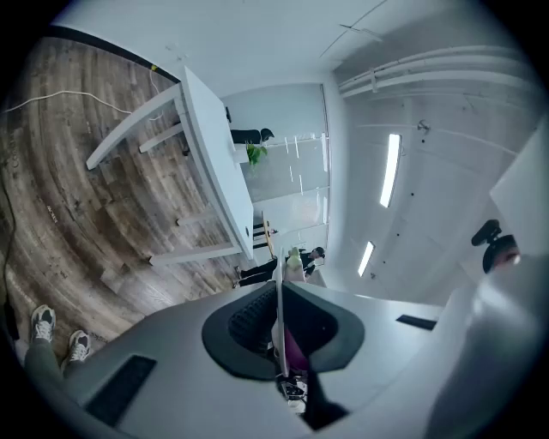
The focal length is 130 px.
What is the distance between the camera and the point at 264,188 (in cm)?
267.8

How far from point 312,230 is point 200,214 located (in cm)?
293.2

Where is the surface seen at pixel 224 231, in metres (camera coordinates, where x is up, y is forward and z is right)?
(-0.235, 2.145, -0.888)

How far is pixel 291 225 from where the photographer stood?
10.769ft

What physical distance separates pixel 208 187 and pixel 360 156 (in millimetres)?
3166

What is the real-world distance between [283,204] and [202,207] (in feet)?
5.75

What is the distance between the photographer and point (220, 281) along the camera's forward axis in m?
1.68

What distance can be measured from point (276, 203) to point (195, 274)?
2.13 metres

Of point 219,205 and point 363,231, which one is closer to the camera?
point 219,205

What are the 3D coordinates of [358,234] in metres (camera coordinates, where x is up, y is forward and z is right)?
(-0.472, 3.396, 2.403)

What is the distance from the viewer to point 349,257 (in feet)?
12.95

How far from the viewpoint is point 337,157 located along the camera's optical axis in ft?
7.98

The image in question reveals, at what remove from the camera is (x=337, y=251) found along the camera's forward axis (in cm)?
409.6

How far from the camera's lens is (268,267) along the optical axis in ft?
7.44

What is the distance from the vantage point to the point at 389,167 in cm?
153.4

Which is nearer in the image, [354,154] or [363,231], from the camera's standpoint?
[354,154]

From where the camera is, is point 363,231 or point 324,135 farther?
point 363,231

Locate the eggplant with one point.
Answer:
(296, 349)
